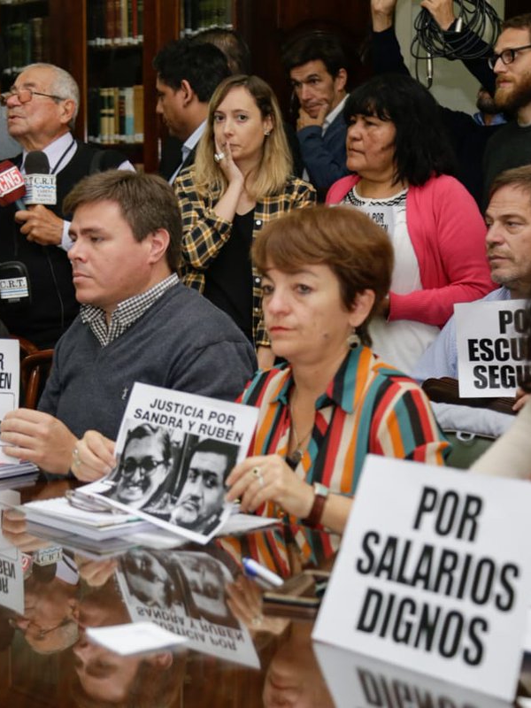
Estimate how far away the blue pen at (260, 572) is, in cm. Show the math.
Opposite edges: (242, 561), (282, 586)
Actual size across the line of sight ≈ 6.7 cm
Size in pixels = √((282 - 242)² + (586 - 561)²) = 47 px
Focal length ≈ 1190 px
Distance = focal length · actual size / size in pixels = 1190 · 6.7 / 47 = 169.6 cm
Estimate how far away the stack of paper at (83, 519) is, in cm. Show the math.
Opposite edges: (24, 504), (136, 532)
Actual size across the line of sight ≈ 19.0 cm
Size in pixels = √((136 - 24)² + (532 - 504)²) = 115 px
Distance = focal length · actual size / size in pixels = 1190 · 19.0 / 115 = 196.6 cm
